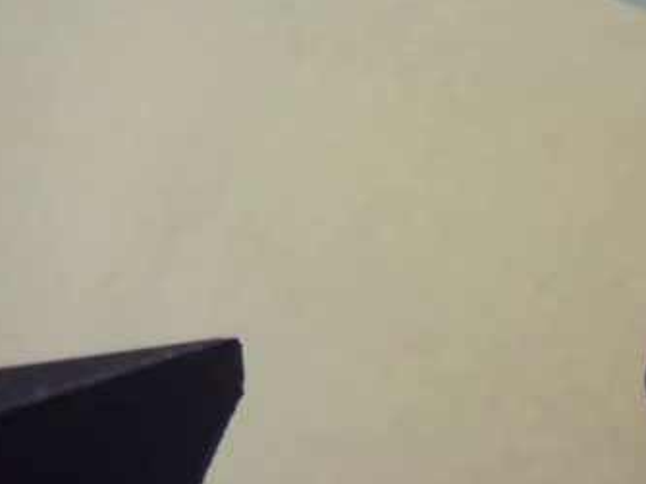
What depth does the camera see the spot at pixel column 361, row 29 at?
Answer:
504 millimeters.
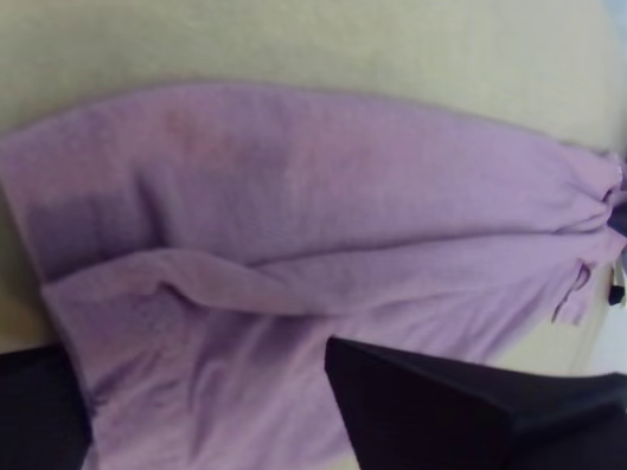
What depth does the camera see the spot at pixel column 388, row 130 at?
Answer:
138 millimeters.
